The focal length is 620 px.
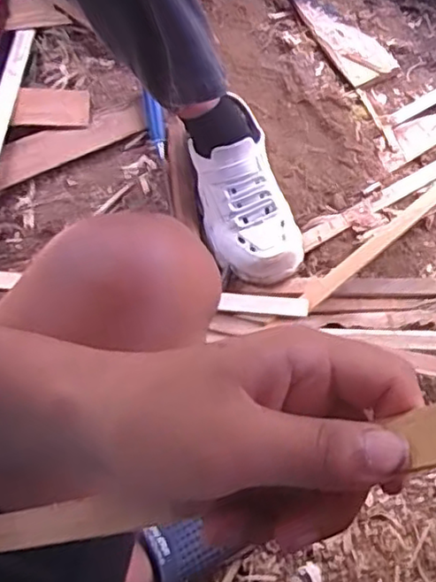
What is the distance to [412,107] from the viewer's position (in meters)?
0.874

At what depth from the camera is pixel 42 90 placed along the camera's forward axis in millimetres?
926

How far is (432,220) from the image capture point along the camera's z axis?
0.792 m

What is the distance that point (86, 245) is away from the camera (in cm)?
37.2

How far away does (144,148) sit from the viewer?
2.948 feet

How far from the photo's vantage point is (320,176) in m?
0.848

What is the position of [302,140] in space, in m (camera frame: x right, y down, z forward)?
(0.123, -0.219, 0.874)

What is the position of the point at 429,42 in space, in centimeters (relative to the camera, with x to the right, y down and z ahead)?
(34.1, -40.4, 93.1)

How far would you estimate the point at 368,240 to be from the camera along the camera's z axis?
782 mm

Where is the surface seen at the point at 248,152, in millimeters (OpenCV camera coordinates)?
(41, -172, 755)

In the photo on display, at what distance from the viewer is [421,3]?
3.125ft

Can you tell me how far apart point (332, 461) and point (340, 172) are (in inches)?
27.16

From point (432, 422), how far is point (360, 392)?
1.05 inches

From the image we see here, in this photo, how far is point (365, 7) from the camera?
946 mm
